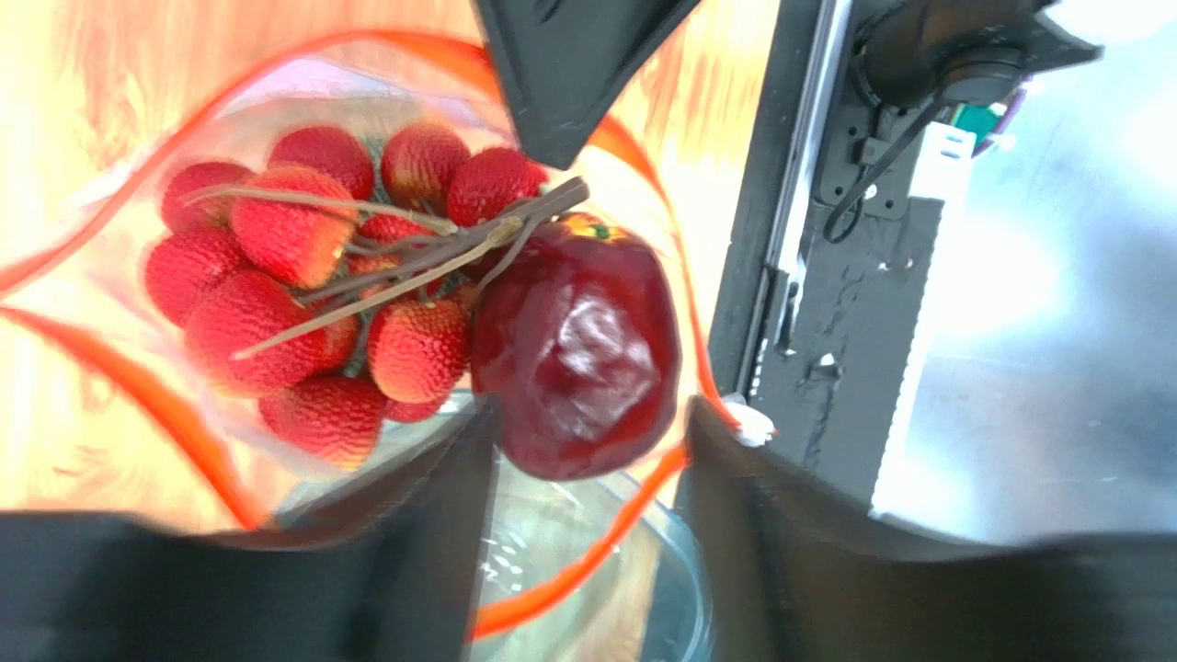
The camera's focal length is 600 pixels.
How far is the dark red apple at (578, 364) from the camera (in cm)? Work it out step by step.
True size: about 6.9 cm
Opposite edges: (546, 226), (604, 473)
Apparent size = sqrt((604 - 546)^2 + (473 - 226)^2) = 254 px
Distance = focal length * true size / apparent size = 600 * 6.9 / 254 = 16.3 cm
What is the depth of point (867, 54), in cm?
38.2
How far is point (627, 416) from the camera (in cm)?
15.4
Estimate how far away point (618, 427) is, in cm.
15.4
